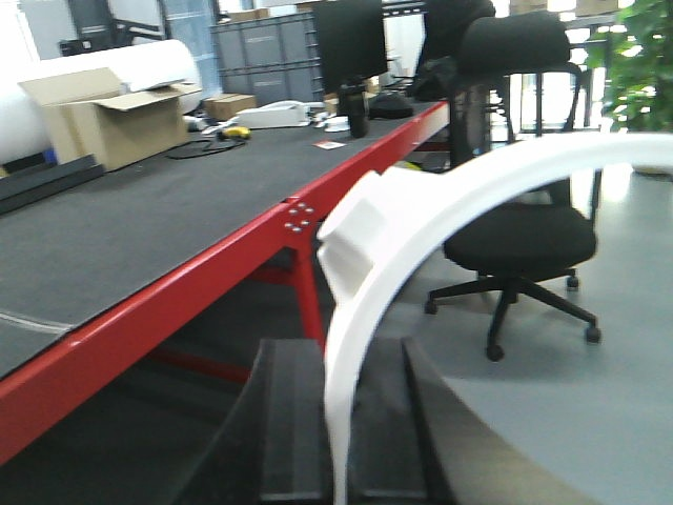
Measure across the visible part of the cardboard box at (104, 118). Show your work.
True span ≈ 50.7 cm
Endpoints: (42, 109), (186, 131)
Span in pixels = √((186 − 42)² + (131 − 109)²) = 146 px
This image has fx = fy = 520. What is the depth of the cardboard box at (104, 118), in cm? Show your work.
Distance = focal length × true span / span in pixels = 520 × 50.7 / 146 = 180.6 cm
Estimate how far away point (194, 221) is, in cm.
126.4
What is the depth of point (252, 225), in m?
1.18
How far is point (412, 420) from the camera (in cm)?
9.0
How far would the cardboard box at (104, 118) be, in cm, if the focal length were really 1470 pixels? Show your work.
Distance = focal length × true span / span in pixels = 1470 × 50.7 / 146 = 510.5 cm
